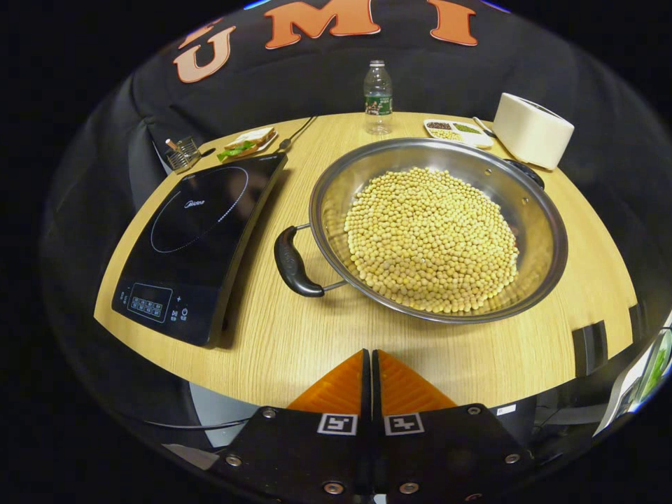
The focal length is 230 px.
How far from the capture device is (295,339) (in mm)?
198

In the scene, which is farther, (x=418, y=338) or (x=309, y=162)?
(x=309, y=162)

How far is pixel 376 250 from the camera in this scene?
22.7 cm

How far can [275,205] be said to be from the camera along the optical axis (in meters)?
0.32

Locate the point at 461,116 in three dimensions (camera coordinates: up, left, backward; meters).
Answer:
(0.513, -0.385, -0.519)

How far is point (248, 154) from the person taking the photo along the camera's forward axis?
1.444ft

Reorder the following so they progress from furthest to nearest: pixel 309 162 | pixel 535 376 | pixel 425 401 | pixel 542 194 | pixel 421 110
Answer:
pixel 421 110 > pixel 309 162 > pixel 542 194 > pixel 535 376 > pixel 425 401

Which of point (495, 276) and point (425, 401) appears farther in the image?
point (495, 276)

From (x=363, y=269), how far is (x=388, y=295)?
40 millimetres

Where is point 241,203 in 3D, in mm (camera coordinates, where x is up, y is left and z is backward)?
(71, 123, -266)

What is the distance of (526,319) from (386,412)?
0.621 feet

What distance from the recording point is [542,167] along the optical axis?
0.29 m

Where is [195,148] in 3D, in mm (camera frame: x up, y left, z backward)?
(345, 434, -505)

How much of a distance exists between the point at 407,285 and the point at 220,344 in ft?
0.69

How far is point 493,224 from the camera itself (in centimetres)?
21.5

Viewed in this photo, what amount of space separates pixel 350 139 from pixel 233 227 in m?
0.34

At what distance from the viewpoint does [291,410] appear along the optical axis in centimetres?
7.0

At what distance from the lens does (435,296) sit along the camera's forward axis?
0.614 feet

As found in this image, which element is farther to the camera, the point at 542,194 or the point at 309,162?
the point at 309,162

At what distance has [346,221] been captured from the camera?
0.833 ft

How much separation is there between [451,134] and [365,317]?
434mm

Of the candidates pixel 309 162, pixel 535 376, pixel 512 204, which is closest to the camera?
pixel 535 376

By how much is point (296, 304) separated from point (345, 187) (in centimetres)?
15.8
